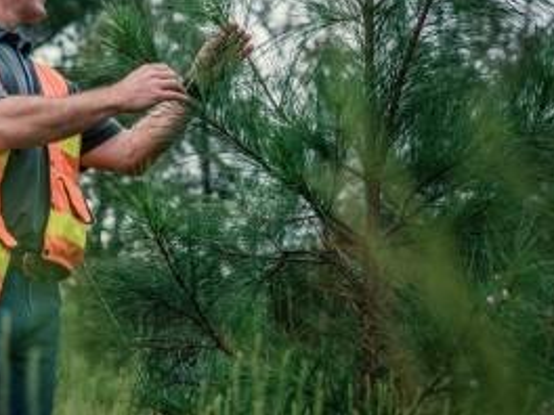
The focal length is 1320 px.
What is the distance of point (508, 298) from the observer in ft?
11.0

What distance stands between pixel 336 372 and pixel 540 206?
0.70 metres

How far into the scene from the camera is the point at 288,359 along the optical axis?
10.7ft

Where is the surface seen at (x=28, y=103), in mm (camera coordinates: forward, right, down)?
(3351, -635, -265)

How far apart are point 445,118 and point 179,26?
31.2 inches

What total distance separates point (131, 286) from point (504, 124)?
1162 millimetres

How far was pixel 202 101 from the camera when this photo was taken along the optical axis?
3.55 m

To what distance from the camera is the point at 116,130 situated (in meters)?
4.04

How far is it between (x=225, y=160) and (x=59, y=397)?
4323mm

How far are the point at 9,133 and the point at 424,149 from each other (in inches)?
43.9

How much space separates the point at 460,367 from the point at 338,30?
114 centimetres

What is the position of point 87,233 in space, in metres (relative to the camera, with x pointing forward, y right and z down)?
(3.99, -0.58, 0.08)

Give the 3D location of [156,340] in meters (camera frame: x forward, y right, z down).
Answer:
(3.85, -0.35, 0.39)

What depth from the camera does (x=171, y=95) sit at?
3350 mm

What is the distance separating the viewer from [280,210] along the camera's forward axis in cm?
369

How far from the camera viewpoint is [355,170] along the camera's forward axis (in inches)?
140

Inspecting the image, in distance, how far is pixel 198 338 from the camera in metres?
3.87

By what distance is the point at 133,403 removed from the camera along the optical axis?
387 cm
